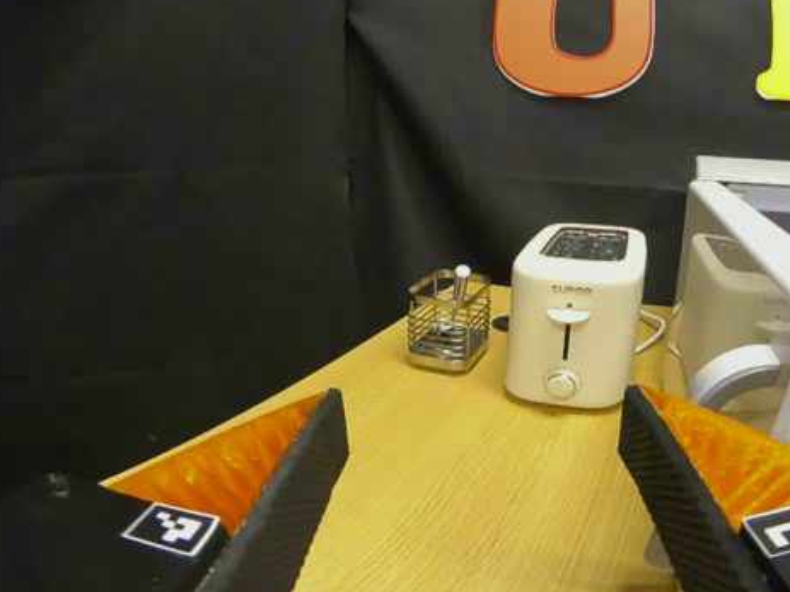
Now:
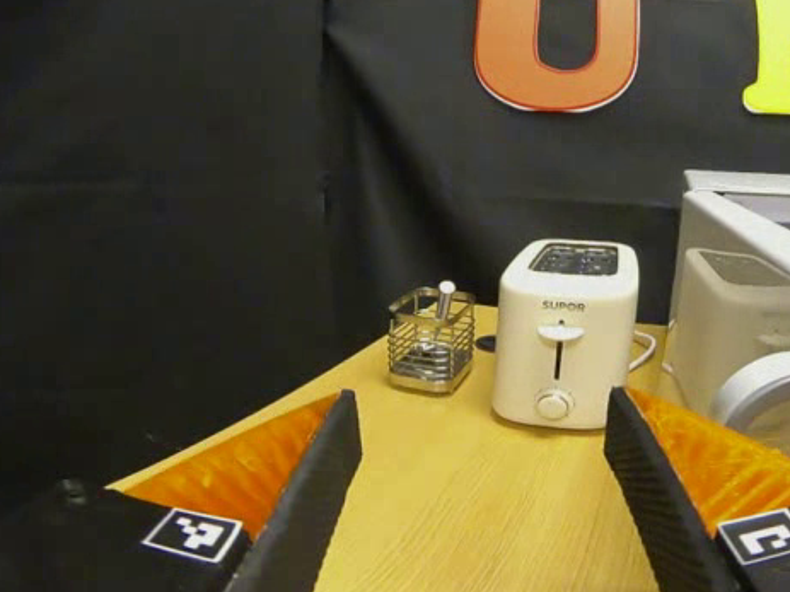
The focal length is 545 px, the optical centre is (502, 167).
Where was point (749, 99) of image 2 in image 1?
[763, 86]
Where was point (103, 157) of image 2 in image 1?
[132, 149]
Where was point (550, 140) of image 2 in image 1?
[568, 125]
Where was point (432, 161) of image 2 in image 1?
[452, 146]
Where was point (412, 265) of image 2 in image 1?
[434, 246]
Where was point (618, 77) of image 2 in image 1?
[634, 64]
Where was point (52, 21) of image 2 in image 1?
[77, 19]
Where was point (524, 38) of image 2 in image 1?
[542, 25]
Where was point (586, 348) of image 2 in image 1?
[593, 331]
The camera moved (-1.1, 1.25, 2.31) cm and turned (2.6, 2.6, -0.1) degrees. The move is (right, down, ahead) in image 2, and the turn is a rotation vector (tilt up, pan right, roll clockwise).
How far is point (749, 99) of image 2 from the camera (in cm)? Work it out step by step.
Match in image 1: (763, 86)
Lens distortion: too large to triangulate
Estimated depth ≈ 79.2 cm
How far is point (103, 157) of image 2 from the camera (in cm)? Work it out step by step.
Match in image 1: (132, 149)
Lens distortion: too large to triangulate
Estimated depth ≈ 57.0 cm
